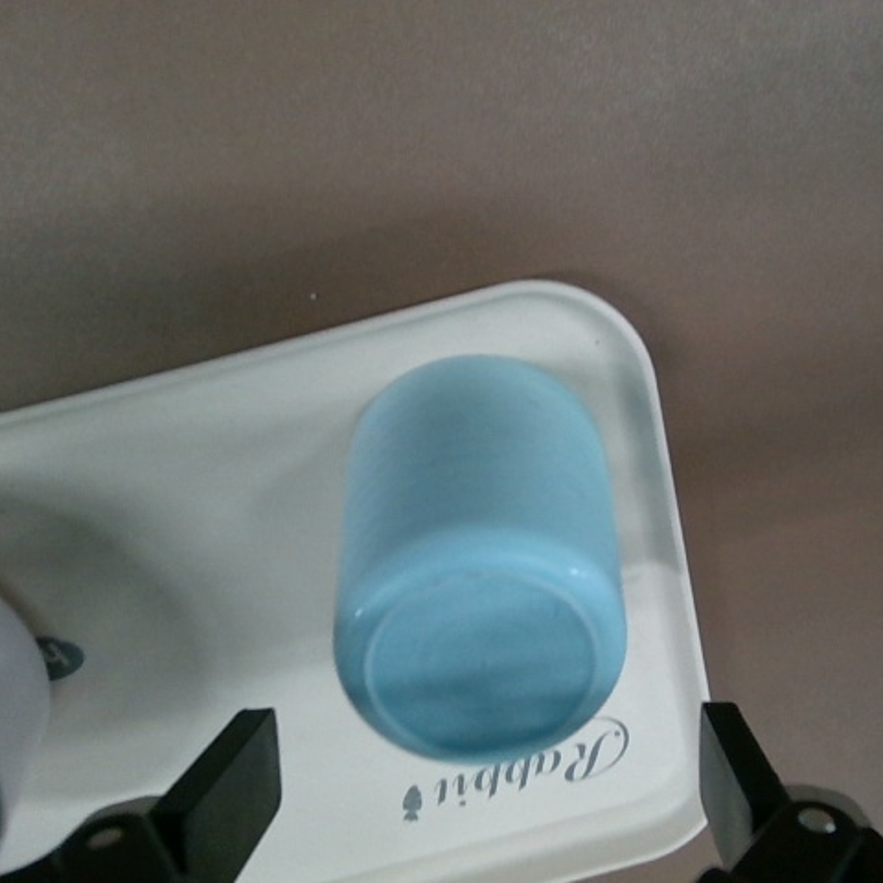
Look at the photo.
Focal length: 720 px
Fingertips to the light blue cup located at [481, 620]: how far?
~4.6 centimeters
